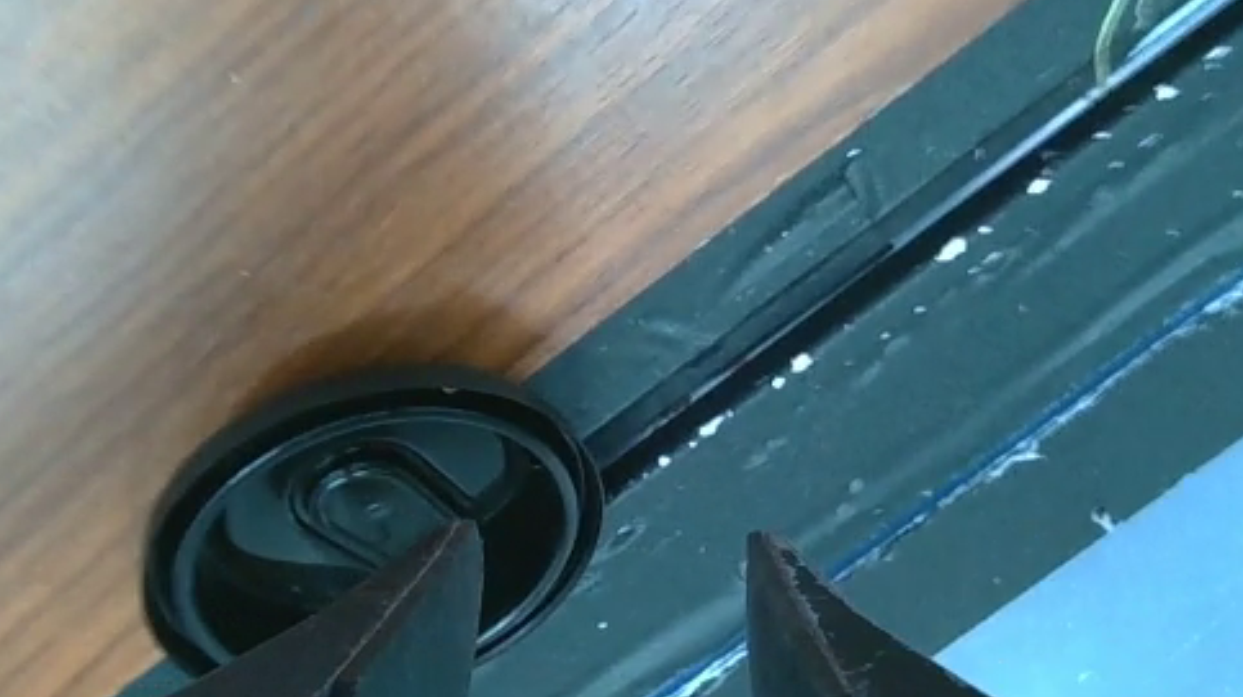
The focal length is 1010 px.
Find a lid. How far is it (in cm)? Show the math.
Position in the image: (330, 479)
Endpoints: (154, 528), (601, 504)
Span in the image = sqrt((601 - 154)^2 + (528 - 504)^2) = 448 px
Physical span ≈ 8.7 cm
Depth = focal length * physical span / span in the image = 1010 * 8.7 / 448 = 19.6 cm
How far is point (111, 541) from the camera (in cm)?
20.2
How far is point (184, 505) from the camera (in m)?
0.186
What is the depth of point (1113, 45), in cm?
21.6
